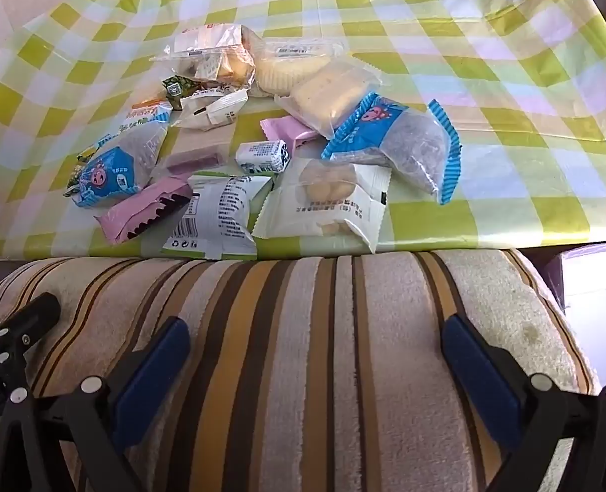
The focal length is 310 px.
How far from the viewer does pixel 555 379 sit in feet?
0.267

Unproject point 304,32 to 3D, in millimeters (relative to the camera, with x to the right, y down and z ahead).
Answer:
(0, -292, 348)

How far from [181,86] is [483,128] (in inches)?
11.05

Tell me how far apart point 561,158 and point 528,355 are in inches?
8.50

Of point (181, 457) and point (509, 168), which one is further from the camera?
point (509, 168)

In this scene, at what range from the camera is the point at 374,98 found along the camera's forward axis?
0.643ft

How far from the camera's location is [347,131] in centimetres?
18.7

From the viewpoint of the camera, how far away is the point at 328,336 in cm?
11.0

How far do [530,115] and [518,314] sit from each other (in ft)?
0.783

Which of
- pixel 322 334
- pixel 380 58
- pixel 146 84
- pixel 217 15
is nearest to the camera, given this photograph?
pixel 322 334

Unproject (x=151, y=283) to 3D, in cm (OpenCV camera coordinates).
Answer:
(-7.6, 1.9, 14.0)

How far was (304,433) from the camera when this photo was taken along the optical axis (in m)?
0.080

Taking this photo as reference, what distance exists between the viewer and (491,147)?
0.683 feet

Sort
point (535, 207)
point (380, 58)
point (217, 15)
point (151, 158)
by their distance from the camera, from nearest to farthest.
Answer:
point (535, 207) < point (151, 158) < point (380, 58) < point (217, 15)

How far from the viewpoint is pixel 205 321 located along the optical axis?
11.9 centimetres

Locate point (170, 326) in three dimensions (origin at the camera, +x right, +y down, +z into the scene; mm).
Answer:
(-47, 29, 100)

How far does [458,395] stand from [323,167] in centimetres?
14.9

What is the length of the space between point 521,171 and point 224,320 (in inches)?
9.20

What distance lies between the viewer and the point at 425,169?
0.164 m

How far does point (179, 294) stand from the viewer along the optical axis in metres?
0.133

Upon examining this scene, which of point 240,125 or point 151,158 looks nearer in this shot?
point 151,158

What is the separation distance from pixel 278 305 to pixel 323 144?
0.127 meters

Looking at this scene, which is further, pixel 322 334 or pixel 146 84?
pixel 146 84
